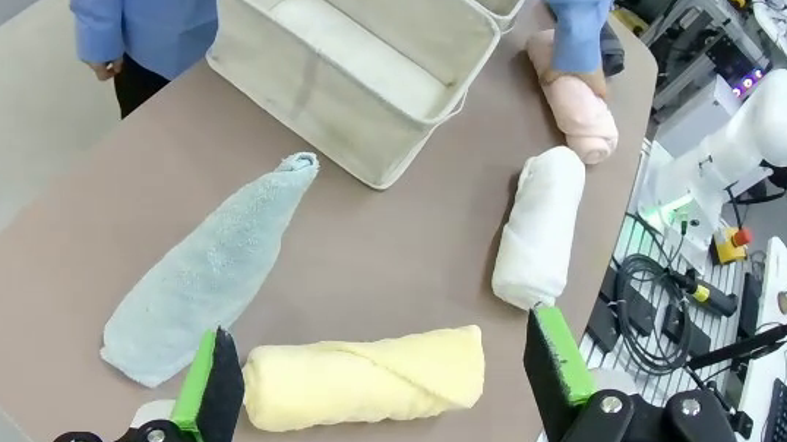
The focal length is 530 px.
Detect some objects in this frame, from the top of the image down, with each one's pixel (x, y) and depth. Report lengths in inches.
1. white rolled towel: [537, 237], 22.3 in
2. coiled black cable: [638, 267], 34.4 in
3. light blue rolled towel: [208, 280], 16.1 in
4. yellow rolled towel: [436, 372], 17.8 in

